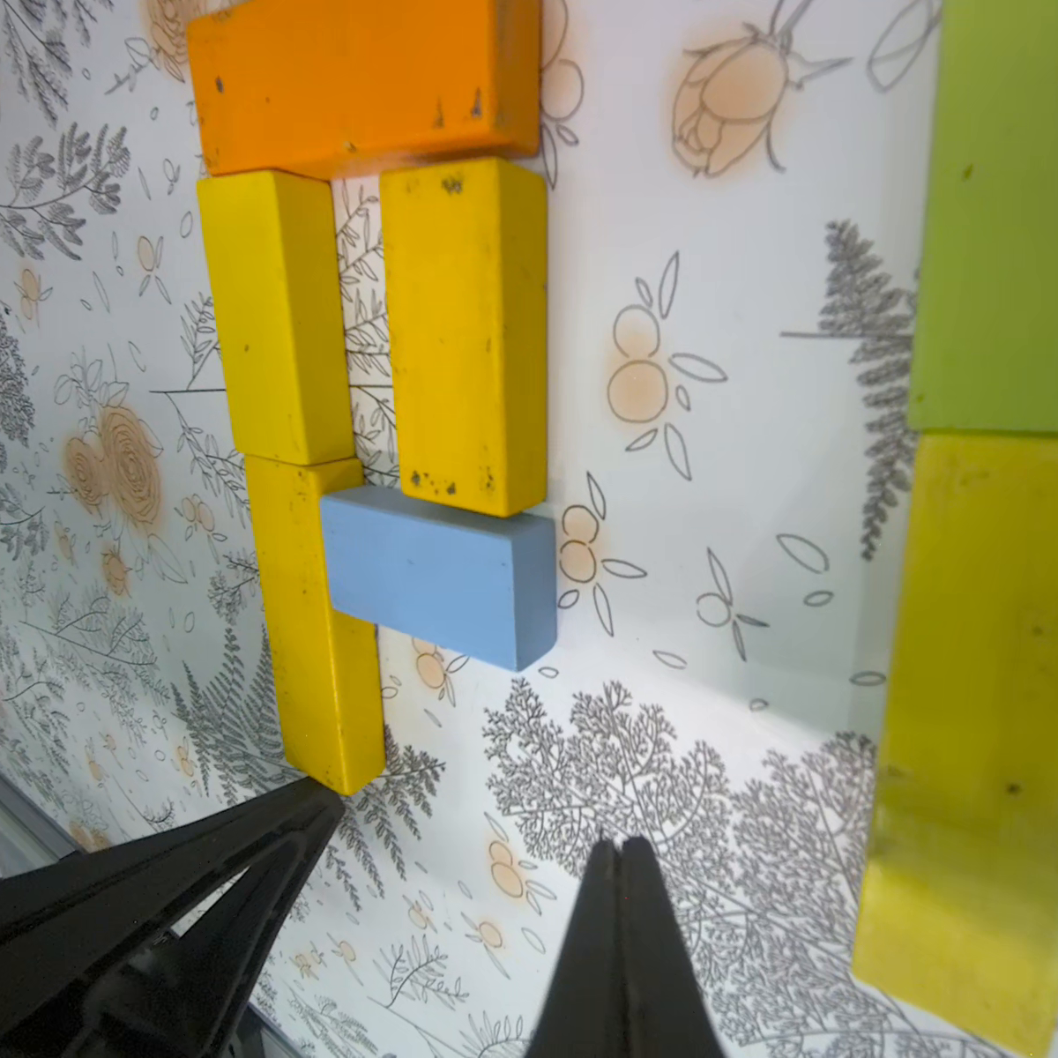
depth of the long yellow block @ (1047, 523): 2.9 in
depth of the light blue block @ (448, 575): 5.1 in
gripper opening for the light blue block @ (448, 575): 1.2 in
